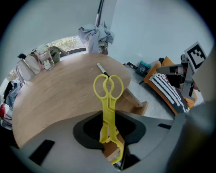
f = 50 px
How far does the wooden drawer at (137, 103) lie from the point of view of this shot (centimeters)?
26.6 centimeters from the camera.
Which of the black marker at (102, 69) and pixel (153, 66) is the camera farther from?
The farther one is pixel (153, 66).
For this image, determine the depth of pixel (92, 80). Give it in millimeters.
229 millimeters, roughly.
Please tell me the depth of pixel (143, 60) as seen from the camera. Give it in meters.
The camera is 1.092 meters from pixel (143, 60).
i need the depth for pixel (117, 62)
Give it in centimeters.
Roughly 38.3 centimeters from the viewpoint.
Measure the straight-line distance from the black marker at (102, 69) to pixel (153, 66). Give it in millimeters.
Approximately 819 millimeters.
